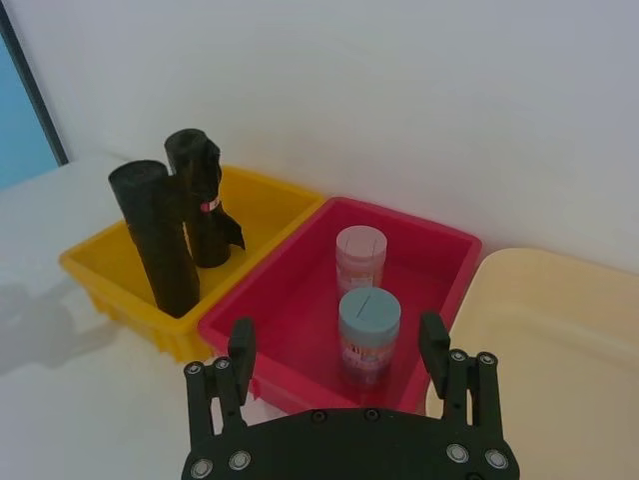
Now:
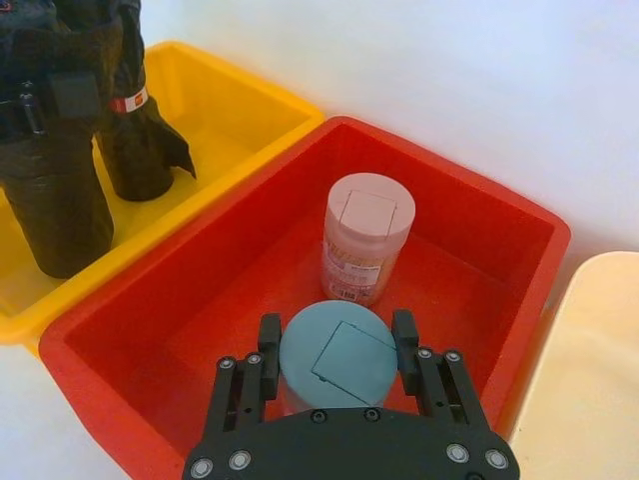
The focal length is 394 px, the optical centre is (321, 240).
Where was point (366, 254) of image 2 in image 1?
[362, 269]
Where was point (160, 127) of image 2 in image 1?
[224, 218]
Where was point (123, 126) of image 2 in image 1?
[206, 220]
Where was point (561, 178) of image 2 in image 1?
[467, 212]
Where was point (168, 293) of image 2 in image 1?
[251, 308]
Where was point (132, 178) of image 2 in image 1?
[208, 252]
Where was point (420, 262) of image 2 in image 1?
[399, 279]
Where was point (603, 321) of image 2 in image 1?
[515, 294]
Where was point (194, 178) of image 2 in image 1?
[243, 249]
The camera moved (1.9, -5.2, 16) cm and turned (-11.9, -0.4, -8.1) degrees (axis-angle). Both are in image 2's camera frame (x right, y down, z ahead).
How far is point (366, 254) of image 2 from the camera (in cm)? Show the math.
Same point in image 1: (362, 269)
Lens distortion: small
Without the rotation = (362, 269) rotated by (11.9, 0.4, 8.1) degrees = (366, 193)
Shift in y = 193 - 254 = -61 px
Pixels from centre = 193 - 240 = -47 px
Depth = (focal length * move down - pixels from centre * move ahead) / shift = (394 * (-5.2) - (-47) * 16) / (-61) = (-2048.8 - (-752)) / (-61) = -1296.8 / (-61) = 21.3 cm
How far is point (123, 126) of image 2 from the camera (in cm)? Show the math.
Same point in image 1: (206, 220)
Lens distortion: small
Without the rotation = (206, 220) rotated by (11.9, 0.4, 8.1) degrees = (215, 120)
Shift in x = 215 - 123 = 92 px
Pixels from centre = 215 - 321 = -106 px
Depth = (focal length * move right - pixels from centre * move ahead) / shift = (394 * 1.9 - (-106) * 16) / 92 = (748.6 - (-1696)) / 92 = 2444.6 / 92 = 26.6 cm
